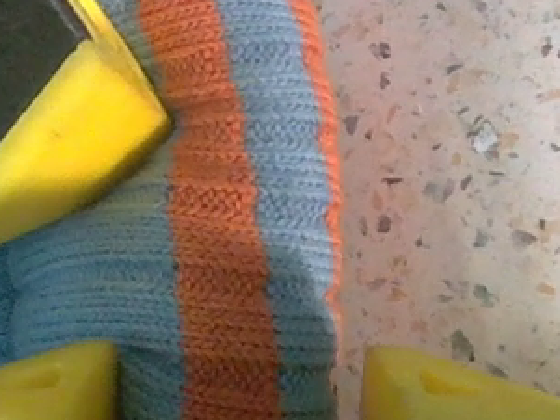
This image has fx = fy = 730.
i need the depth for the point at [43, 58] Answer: 7.3 cm
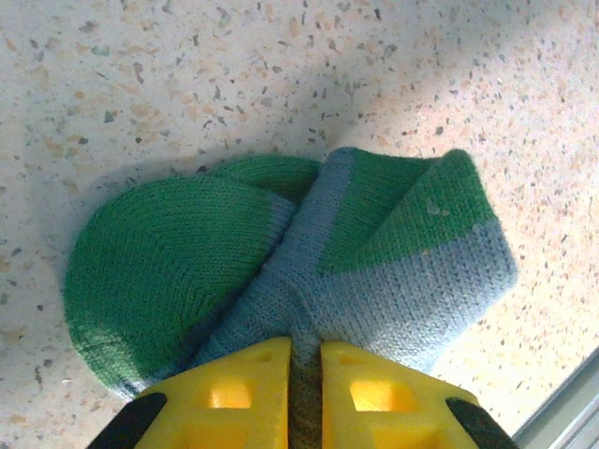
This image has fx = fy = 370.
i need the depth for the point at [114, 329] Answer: 9.3 cm
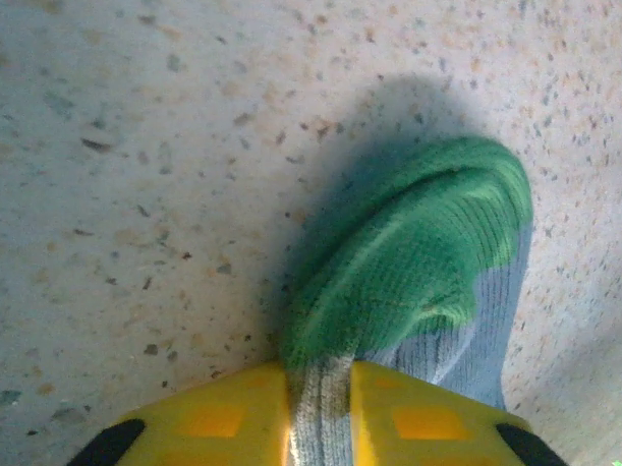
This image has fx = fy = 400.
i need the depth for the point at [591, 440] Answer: 25.9 cm
